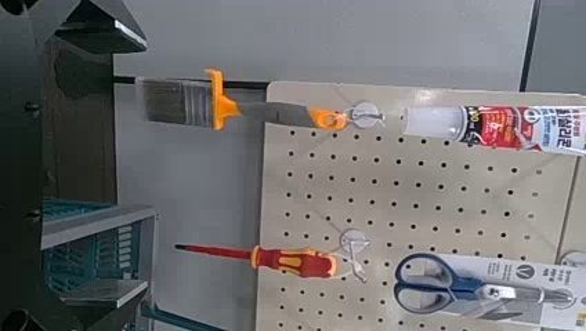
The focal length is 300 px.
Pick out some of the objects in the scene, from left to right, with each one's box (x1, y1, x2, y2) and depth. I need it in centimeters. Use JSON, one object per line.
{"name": "teal plastic basket", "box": [43, 199, 141, 294], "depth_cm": 37.0}
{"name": "red yellow screwdriver", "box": [176, 244, 337, 279], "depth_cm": 34.1}
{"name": "beige pegboard", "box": [257, 81, 580, 331], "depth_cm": 40.1}
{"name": "blue handled scissors", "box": [394, 254, 575, 314], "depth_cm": 31.9}

